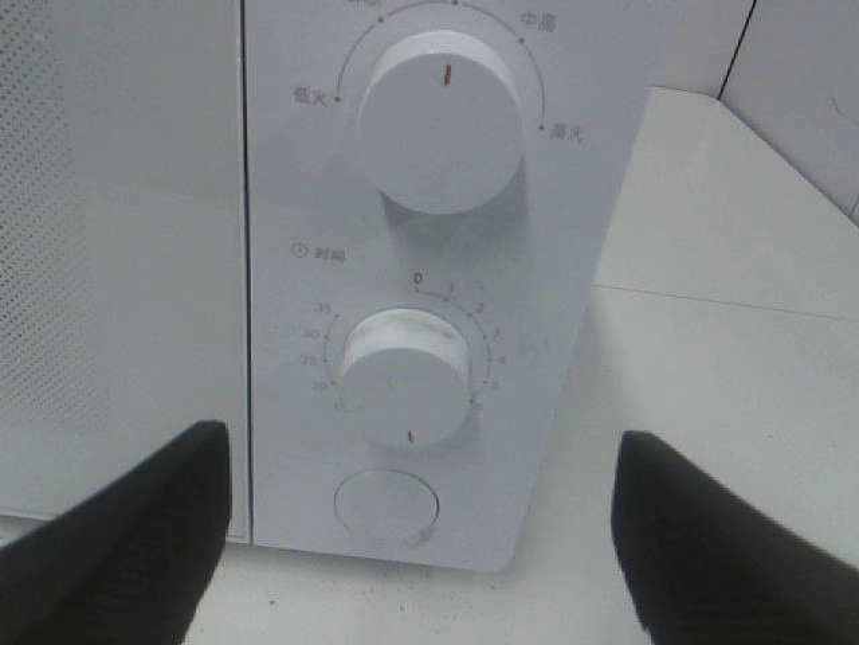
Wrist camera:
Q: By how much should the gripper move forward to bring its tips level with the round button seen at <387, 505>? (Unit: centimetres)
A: approx. 8.4 cm
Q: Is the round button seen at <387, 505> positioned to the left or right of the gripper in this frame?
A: left
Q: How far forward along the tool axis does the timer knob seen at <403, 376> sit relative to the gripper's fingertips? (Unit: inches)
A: approx. 2.2 in
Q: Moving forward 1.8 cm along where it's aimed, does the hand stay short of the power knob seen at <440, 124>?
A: yes
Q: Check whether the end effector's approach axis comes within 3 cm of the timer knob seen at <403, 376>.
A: yes
